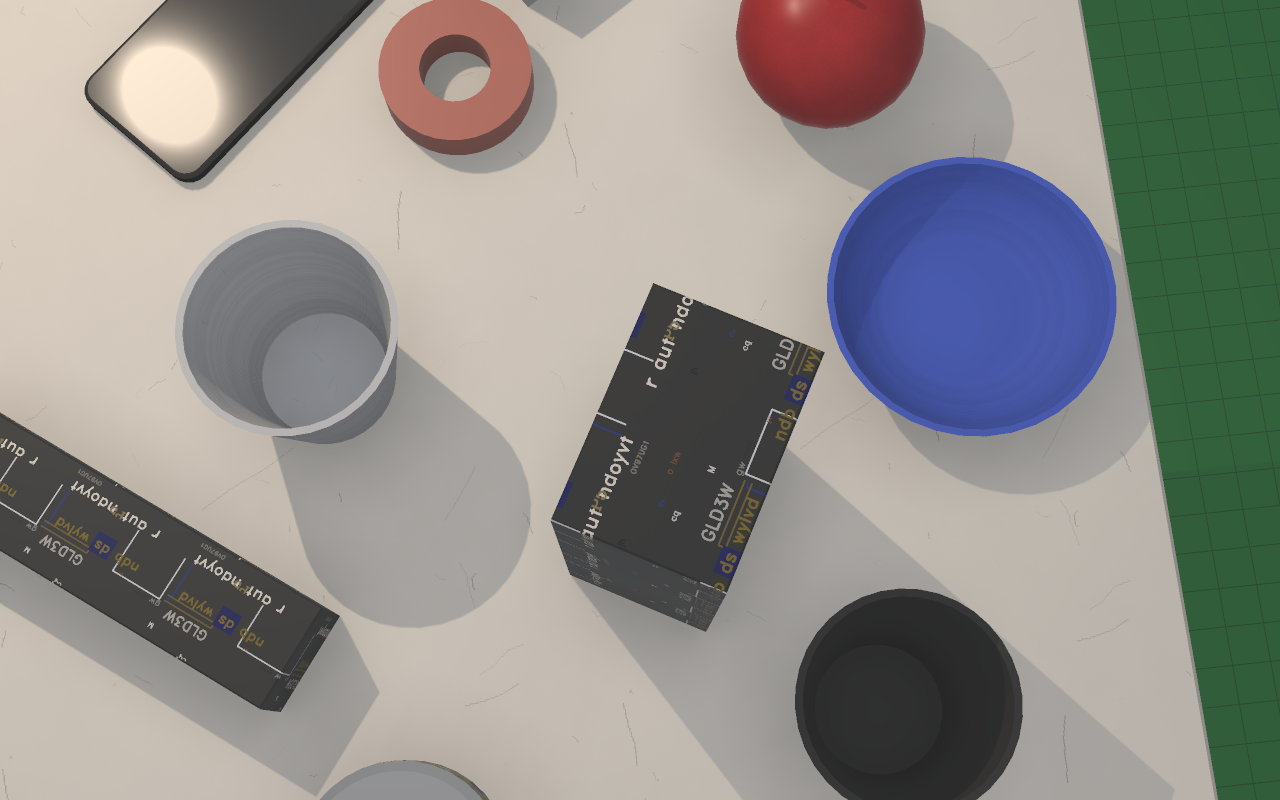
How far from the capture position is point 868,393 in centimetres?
73.8

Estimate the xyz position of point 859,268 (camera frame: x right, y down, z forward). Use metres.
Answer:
(0.096, -0.058, 0.736)

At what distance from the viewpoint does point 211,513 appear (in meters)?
0.726

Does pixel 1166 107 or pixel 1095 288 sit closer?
pixel 1095 288

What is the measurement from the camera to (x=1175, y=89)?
1.665 m

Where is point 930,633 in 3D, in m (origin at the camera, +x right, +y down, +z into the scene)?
(0.117, 0.094, 0.673)

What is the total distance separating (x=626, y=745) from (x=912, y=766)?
0.393 feet

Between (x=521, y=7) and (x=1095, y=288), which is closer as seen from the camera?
(x=1095, y=288)

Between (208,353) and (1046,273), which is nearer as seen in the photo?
(208,353)

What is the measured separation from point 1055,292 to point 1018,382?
0.044 metres

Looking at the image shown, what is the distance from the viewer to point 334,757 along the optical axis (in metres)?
0.705

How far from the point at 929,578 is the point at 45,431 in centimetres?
39.0

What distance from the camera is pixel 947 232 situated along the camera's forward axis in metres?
0.748

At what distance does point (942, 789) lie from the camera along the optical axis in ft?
2.112

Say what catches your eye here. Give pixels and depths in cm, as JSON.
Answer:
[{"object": "bowl", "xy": [971, 296], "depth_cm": 74.3}]

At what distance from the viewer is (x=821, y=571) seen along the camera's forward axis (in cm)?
72.2

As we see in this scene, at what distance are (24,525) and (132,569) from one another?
49 mm

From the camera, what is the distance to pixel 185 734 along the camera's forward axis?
2.319 feet
